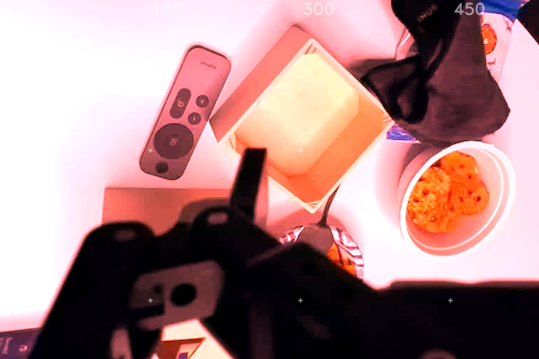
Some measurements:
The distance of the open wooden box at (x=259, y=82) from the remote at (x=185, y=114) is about 0.083 m.
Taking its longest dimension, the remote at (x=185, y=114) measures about 0.144 m.
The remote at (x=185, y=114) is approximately 0.046 m in width.
